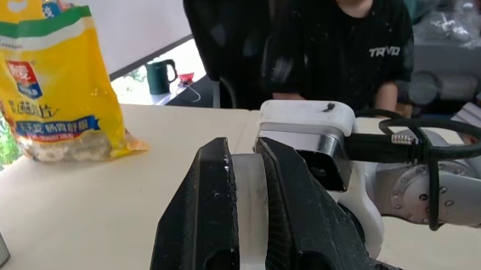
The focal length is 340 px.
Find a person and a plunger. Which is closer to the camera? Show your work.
Person: pixel (353, 13), depth ≈ 93.2 cm
Plunger: pixel (251, 250), depth ≈ 8.1 cm
Comparison: 8.1 < 93.2
Closer: plunger
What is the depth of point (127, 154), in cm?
58.7
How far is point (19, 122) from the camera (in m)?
0.553
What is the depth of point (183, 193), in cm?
7.5
